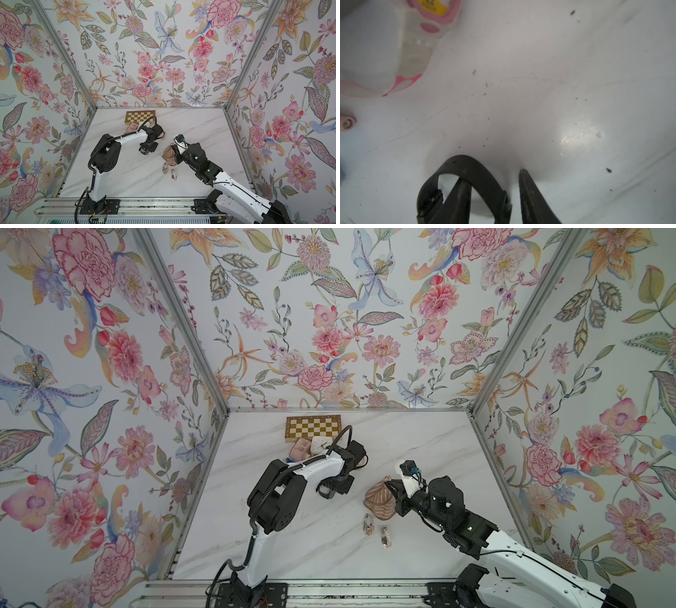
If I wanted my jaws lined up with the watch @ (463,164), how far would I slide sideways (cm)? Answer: left: 2.5 centimetres
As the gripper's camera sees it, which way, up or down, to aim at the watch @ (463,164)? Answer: up
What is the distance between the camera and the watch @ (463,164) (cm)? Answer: around 9.3 centimetres
